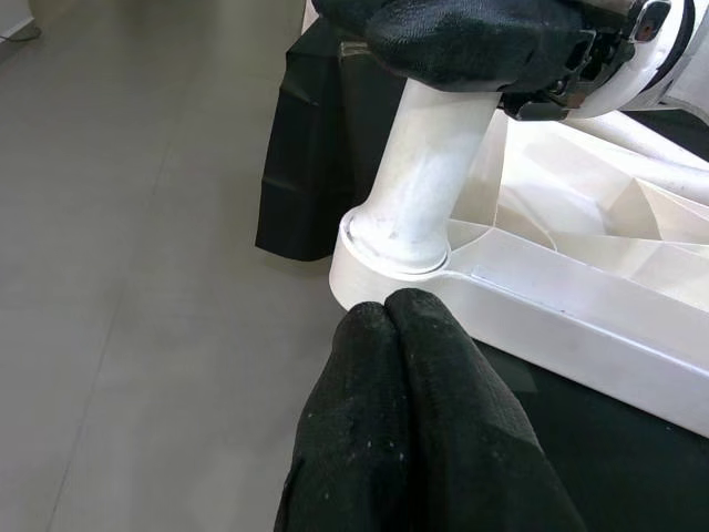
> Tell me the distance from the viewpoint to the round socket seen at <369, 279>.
22.0 cm
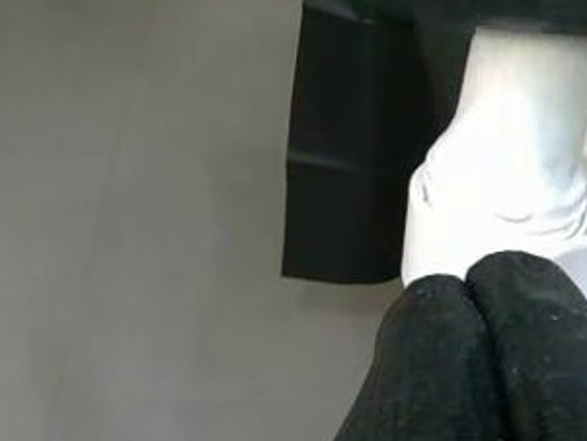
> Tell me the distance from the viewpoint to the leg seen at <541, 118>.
22.1 cm
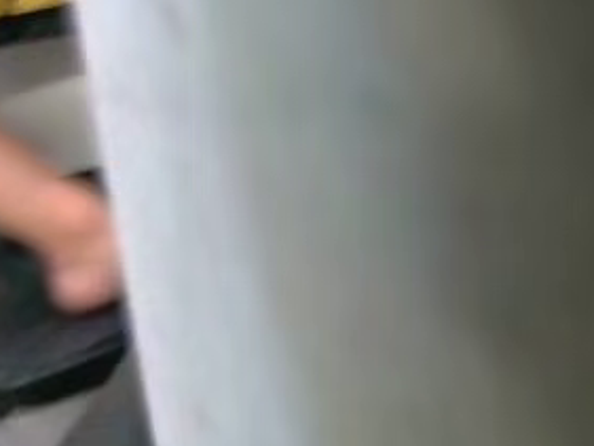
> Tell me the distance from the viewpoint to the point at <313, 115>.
5.3 cm
